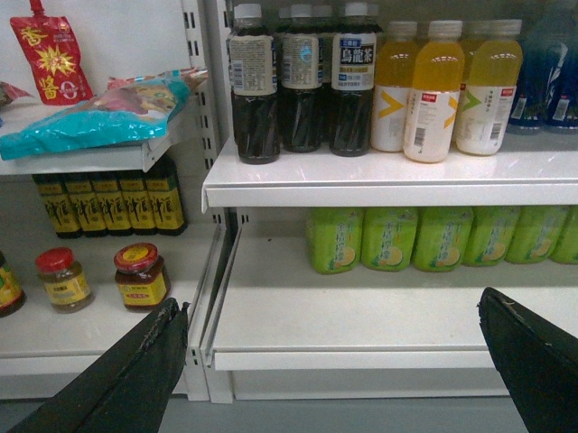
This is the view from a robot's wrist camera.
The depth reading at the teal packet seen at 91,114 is 17 in.
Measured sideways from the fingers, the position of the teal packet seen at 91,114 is 10 in to the left.
